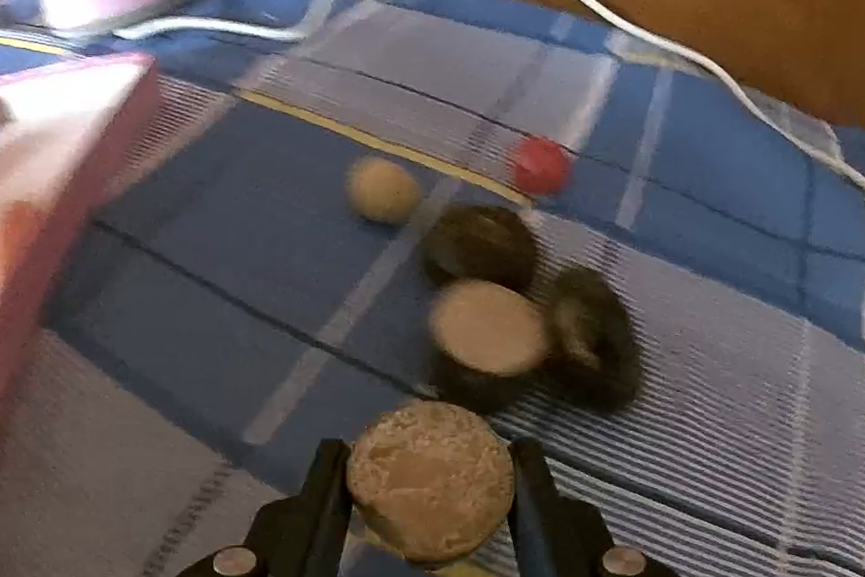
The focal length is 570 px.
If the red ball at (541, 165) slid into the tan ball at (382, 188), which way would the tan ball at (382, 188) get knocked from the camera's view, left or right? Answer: Left
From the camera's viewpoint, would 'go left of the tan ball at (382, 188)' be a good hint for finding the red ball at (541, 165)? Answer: No
